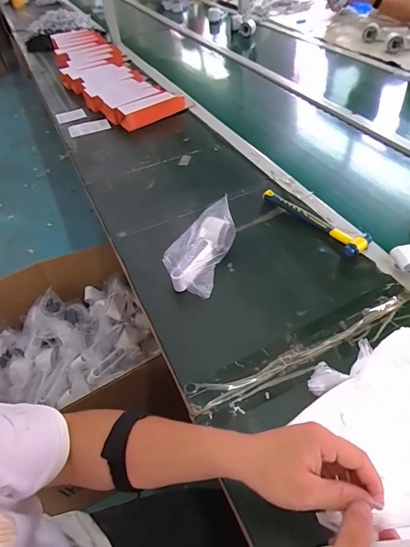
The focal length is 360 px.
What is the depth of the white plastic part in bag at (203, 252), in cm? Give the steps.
Opposite edges: (225, 195), (183, 292)
Physical size parallel to the image plane ≈ 19.3 cm
Size in the image = √((225 - 183)² + (292 - 195)²) = 106 px
Depth = focal length × physical size / size in the image = 360 × 19.3 / 106 = 65.5 cm
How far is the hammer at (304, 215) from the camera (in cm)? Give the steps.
Opposite edges: (262, 195), (369, 244)
Physical size parallel to the image plane ≈ 23.9 cm
Size in the image = √((369 - 262)² + (244 - 195)²) = 118 px
Depth = focal length × physical size / size in the image = 360 × 23.9 / 118 = 72.9 cm
